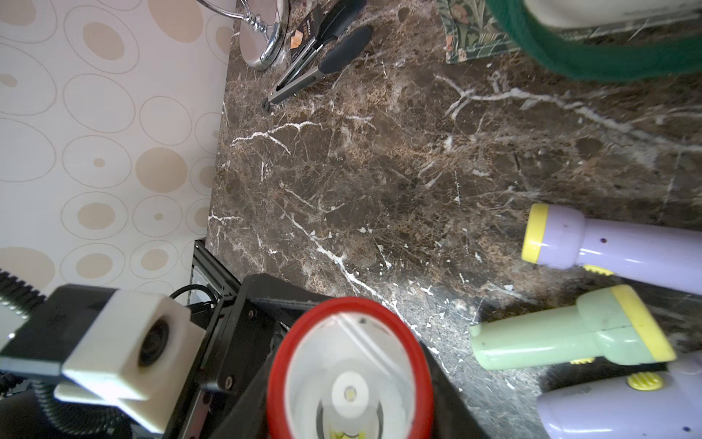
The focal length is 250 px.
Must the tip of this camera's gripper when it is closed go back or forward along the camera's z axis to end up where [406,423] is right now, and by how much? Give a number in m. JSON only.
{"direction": "back", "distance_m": 0.030}

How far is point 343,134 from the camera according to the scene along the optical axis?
367mm

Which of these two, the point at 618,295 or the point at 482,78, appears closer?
the point at 618,295

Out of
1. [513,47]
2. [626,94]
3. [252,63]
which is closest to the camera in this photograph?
[626,94]

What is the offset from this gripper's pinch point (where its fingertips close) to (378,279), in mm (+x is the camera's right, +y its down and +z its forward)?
(37, 25, 231)

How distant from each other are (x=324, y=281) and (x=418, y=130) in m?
0.246

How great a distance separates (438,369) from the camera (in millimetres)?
79

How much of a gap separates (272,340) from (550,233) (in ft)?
0.749

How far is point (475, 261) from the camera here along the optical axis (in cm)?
25.3

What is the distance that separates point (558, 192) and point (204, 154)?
0.747 m

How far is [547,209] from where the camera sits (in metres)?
0.189

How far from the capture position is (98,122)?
50.5cm

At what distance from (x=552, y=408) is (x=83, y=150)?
2.665ft

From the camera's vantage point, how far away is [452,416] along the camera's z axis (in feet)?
0.201

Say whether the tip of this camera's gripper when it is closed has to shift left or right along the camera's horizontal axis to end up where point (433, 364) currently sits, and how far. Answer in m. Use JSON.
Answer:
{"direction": "right", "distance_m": 0.027}

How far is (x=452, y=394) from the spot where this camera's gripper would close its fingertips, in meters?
0.039

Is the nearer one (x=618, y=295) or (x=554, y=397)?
(x=618, y=295)

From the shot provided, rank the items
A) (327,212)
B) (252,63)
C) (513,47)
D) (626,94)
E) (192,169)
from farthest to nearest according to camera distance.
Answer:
(192,169), (252,63), (327,212), (513,47), (626,94)

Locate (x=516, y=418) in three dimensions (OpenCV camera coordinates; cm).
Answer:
(15.7, 17.6, 23.1)

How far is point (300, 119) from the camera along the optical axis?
16.81 inches

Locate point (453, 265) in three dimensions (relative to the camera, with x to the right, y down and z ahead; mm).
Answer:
(113, 48, 266)

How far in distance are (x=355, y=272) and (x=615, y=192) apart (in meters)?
0.269

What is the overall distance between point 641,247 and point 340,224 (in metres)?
0.291

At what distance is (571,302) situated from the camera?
207mm

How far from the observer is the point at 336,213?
372 mm

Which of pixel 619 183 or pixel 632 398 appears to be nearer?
pixel 632 398

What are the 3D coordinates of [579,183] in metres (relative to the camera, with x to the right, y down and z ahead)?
(0.192, -0.027, 0.205)
